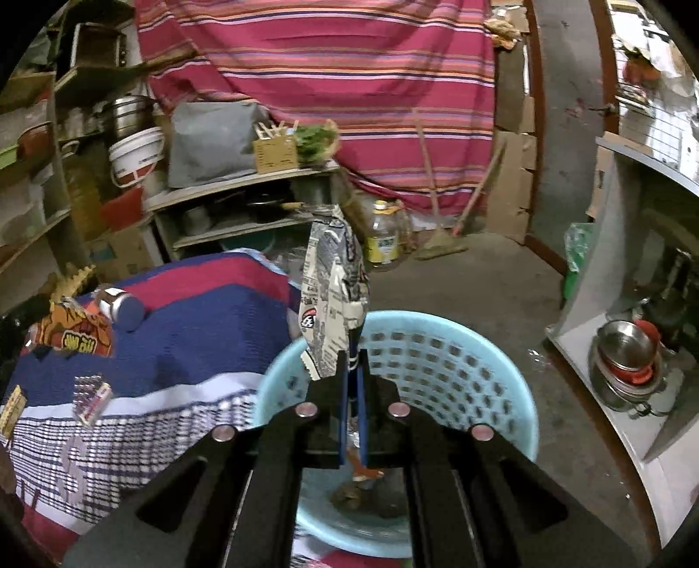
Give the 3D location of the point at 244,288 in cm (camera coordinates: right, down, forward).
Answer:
(-15.7, 0.2, 37.9)

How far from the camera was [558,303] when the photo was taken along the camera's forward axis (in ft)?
3.293

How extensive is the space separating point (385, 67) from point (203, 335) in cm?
137.2

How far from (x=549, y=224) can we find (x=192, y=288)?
1.659m

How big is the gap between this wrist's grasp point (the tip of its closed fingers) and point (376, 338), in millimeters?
184

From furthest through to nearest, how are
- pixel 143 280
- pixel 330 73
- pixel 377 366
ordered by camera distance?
pixel 330 73, pixel 143 280, pixel 377 366

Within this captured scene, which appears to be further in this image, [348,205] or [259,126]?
[348,205]

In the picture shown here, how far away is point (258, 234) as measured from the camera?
113.5 cm

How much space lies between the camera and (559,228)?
1.138m

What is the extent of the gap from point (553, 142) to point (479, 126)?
1.463 feet

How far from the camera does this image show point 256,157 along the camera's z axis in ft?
2.804

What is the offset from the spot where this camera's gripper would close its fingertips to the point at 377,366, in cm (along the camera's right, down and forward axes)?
(3.4, 6.5, 20.3)

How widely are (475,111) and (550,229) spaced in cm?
79.3

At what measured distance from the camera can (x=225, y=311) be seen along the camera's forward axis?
332 millimetres

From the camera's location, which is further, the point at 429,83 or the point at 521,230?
the point at 521,230

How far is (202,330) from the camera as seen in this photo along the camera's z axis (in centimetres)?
30.7

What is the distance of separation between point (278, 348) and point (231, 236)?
36.02 inches

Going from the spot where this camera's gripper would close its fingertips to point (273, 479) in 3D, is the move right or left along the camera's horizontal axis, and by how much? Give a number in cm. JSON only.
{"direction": "left", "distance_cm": 1.9}

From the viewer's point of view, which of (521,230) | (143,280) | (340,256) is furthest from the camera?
(521,230)

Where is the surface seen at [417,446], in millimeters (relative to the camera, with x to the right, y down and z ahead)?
(18, 44, 63)

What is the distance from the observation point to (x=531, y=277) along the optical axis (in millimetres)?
1185

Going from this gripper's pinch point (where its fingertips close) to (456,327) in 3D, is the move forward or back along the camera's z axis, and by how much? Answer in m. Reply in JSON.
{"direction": "forward", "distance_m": 0.146}

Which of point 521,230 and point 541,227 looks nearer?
point 541,227

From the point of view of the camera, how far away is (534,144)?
1101mm

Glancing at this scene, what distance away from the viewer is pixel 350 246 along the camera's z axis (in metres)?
0.128

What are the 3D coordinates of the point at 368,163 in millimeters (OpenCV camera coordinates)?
(93, -635, 1279)

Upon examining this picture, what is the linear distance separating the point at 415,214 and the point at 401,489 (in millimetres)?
1367
